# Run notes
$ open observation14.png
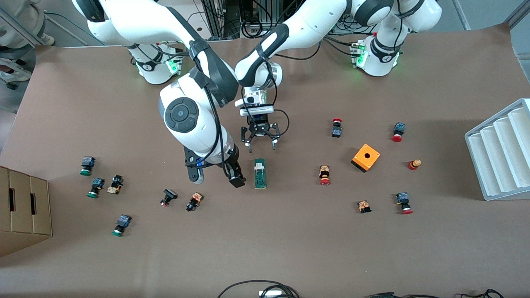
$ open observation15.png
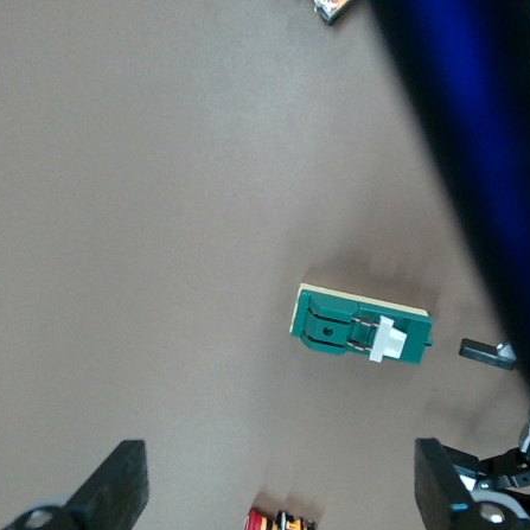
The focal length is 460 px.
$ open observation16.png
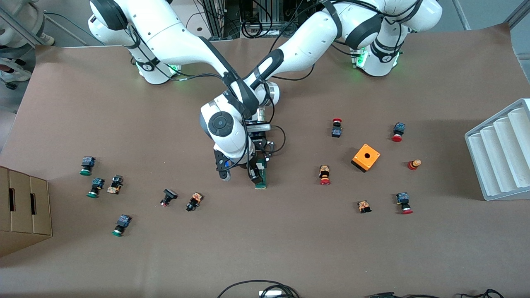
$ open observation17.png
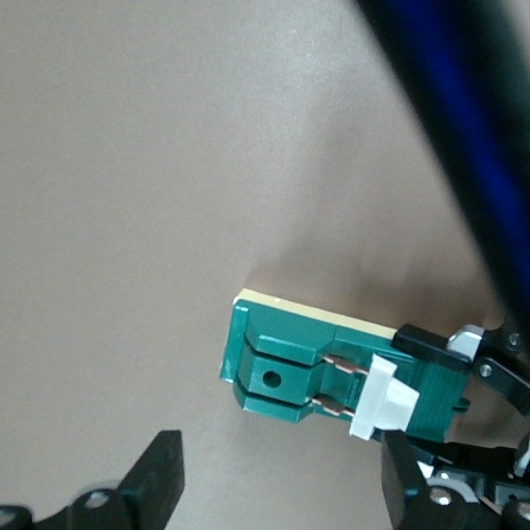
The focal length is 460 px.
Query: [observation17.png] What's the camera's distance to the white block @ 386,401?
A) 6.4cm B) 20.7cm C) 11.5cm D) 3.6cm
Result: B)
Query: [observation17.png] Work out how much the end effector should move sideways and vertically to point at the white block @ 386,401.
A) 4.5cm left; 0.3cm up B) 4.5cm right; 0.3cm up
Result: B)
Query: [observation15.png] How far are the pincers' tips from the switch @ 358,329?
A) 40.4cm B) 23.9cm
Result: B)
